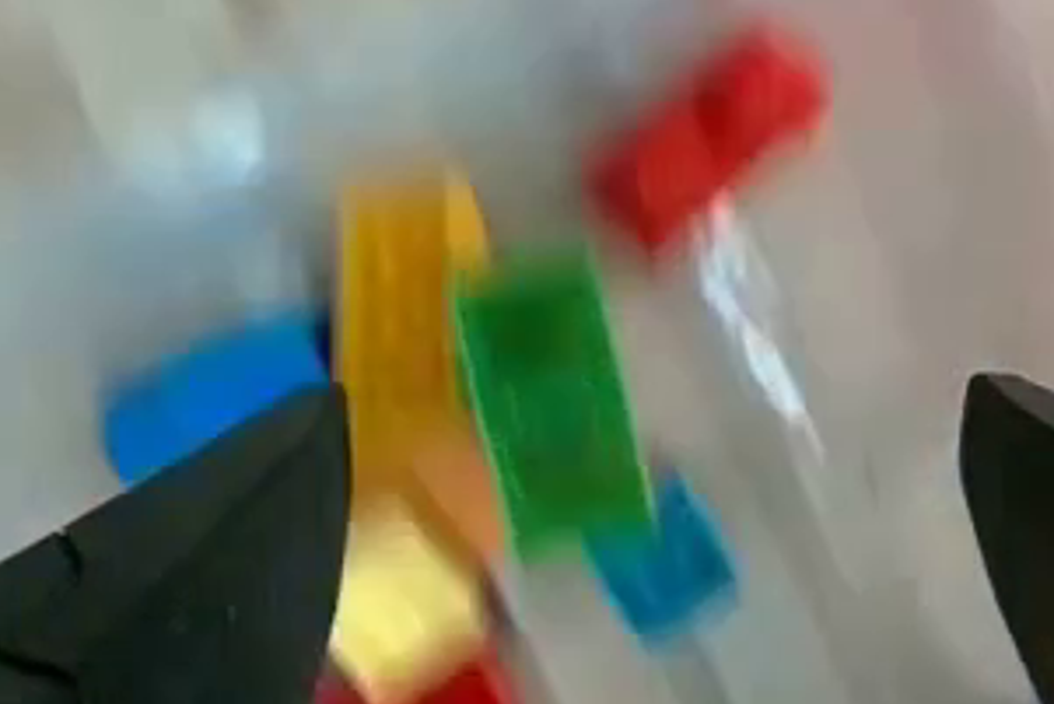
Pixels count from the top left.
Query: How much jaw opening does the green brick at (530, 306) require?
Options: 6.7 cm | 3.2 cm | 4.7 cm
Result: 3.2 cm
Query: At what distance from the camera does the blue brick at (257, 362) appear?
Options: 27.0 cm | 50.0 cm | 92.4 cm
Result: 27.0 cm
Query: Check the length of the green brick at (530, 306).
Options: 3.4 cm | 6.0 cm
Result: 6.0 cm
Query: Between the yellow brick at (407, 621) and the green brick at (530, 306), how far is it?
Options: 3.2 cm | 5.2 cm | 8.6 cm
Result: 8.6 cm
